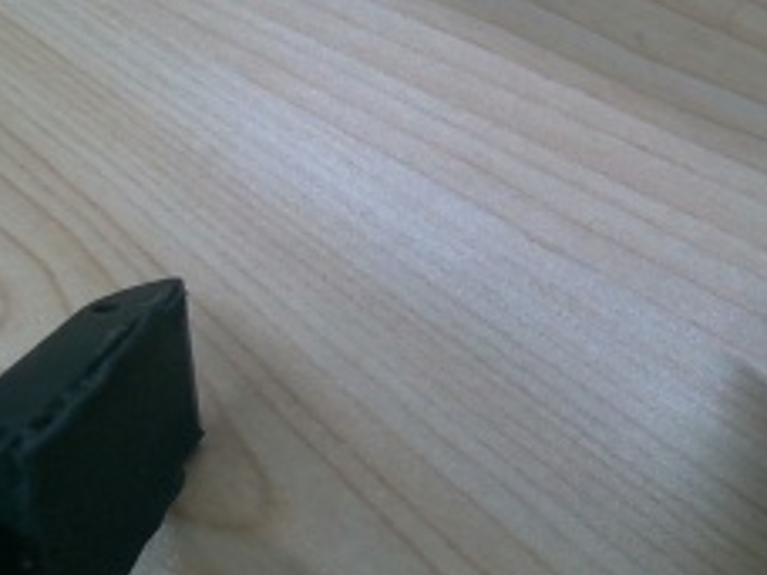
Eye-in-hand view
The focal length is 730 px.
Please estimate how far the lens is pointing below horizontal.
64°
